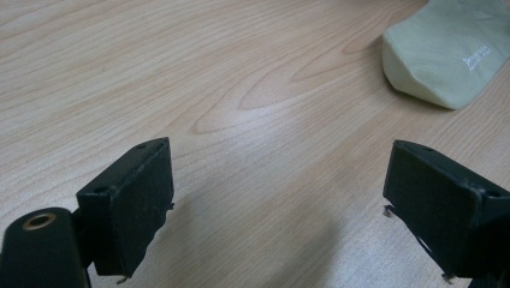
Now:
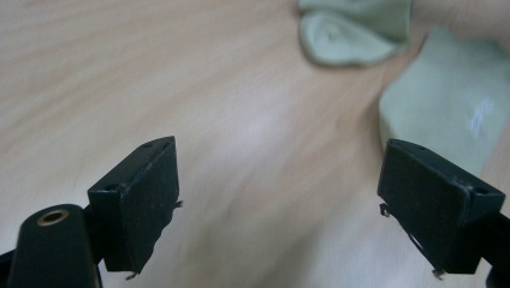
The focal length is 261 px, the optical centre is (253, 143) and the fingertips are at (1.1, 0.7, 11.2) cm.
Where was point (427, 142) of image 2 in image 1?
[426, 67]
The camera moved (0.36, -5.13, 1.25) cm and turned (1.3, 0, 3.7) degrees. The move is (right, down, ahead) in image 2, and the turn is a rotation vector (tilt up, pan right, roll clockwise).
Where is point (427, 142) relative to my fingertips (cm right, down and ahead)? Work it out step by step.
In image 1: (426, 67)
Lens distortion: small
Corrected for the turn = (426, 67) rotated by (-1.3, 0, -3.7) degrees = (420, 62)
Parallax in y = 62 - 142 = -80 px
Pixels from centre = 62 - 143 = -81 px
Depth = (focal length · move down - pixels from centre · move ahead) / parallax = (261 · (-5.13) - (-81) · 1.25) / (-80) = (-1338.93 - (-101.25)) / (-80) = -1237.68 / (-80) = 15.5 cm
Right of the camera = (x - centre x) · depth / focal length = (427 - 253) · 15.5 / 261 = 10.3 cm
Down from the camera = (y - centre y) · depth / focal length = (142 - 143) · 15.5 / 261 = -0.1 cm
Offset = (right, down, depth) - fingertips = (10.3, -0.1, 15.5) - (1.1, 0.7, 11.2) = (9.2, -0.8, 4.3) cm
If I closed now, would that point be between the fingertips? no
